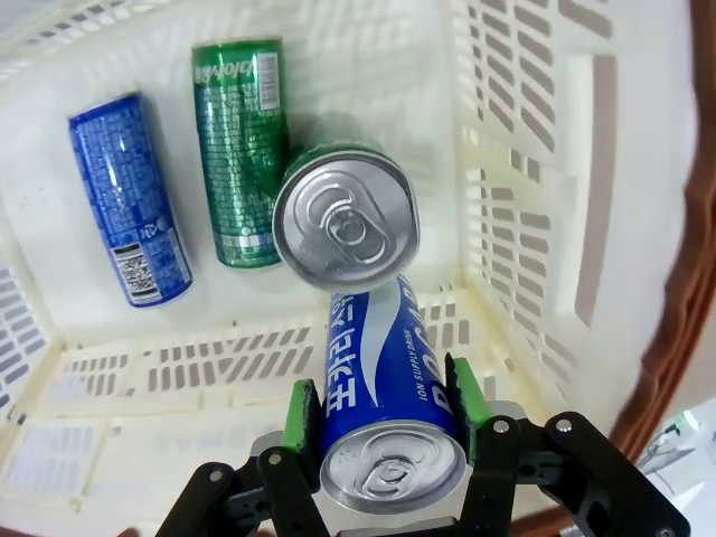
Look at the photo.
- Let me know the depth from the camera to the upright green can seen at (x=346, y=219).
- approximately 13.6 cm
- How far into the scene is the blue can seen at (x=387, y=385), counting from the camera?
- approximately 12.5 cm
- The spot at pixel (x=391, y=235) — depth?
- approximately 14.0 cm
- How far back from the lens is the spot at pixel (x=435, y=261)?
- approximately 29.7 cm
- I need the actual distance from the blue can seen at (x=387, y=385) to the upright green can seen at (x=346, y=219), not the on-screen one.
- approximately 5.7 cm
